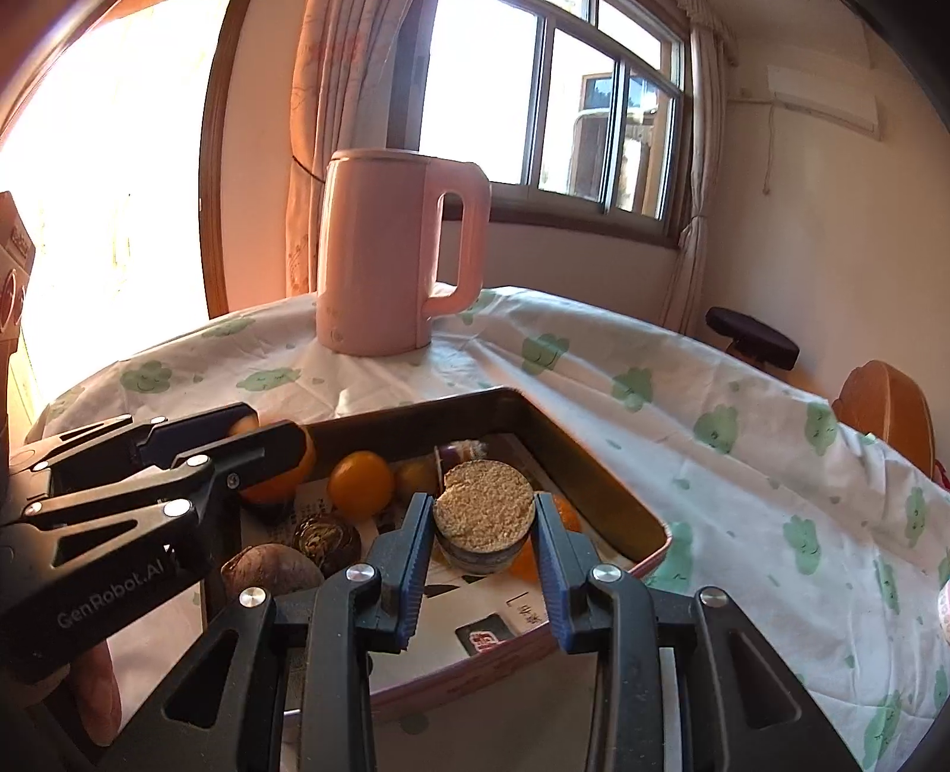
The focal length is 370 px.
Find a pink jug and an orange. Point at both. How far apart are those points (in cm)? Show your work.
Pink jug: at (380, 226), depth ≈ 31.2 cm
Orange: at (361, 486), depth ≈ 18.2 cm
Difference across the image ≈ 21.9 cm
Depth difference = 31.2 - 18.2 = 13.0 cm
Straight-line distance = sqrt(difference across the image^2 + depth difference^2) = sqrt(21.9^2 + 13.0^2) = 25.5 cm
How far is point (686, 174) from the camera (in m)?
1.59
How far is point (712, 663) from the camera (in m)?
0.04
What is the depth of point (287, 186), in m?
0.73
